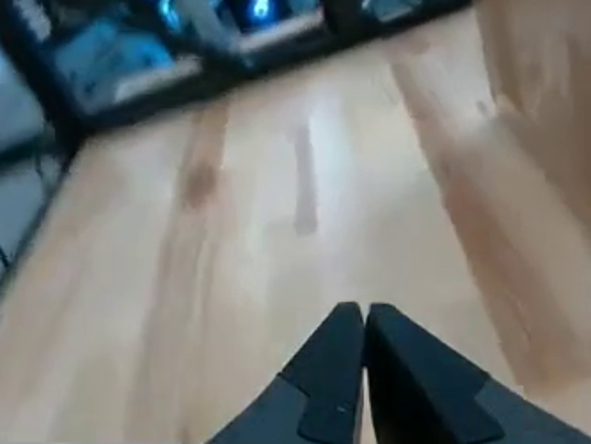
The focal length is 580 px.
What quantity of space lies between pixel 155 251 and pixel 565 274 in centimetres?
28.3

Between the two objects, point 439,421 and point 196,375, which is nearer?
point 439,421

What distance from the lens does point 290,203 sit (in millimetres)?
424

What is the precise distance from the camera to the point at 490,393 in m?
0.069

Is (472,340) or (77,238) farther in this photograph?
(77,238)

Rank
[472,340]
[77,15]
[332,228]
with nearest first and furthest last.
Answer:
[472,340], [332,228], [77,15]

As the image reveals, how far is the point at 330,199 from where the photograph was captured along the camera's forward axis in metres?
0.408

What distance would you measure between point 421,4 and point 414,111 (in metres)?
0.198

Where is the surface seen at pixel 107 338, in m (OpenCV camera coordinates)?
(-0.121, 0.076, 0.376)

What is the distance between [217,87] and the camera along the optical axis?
0.636 meters

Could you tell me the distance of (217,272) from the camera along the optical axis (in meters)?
0.390

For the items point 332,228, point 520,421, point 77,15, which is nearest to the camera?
point 520,421

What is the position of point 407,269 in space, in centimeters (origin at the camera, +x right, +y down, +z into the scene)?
(6.6, 2.8, 33.2)

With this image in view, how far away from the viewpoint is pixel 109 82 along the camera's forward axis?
66.0 cm

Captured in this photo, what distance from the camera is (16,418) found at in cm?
34.7

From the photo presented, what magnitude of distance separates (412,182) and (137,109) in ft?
1.227

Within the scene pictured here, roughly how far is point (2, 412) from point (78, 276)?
0.383ft

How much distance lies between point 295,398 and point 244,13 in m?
0.615

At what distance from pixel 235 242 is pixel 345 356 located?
333mm

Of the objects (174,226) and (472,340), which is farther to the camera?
(174,226)

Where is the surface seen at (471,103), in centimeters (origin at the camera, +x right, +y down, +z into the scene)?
(13.8, -9.2, 44.5)

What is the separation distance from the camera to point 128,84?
0.664 m

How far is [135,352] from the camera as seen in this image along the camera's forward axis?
0.356m
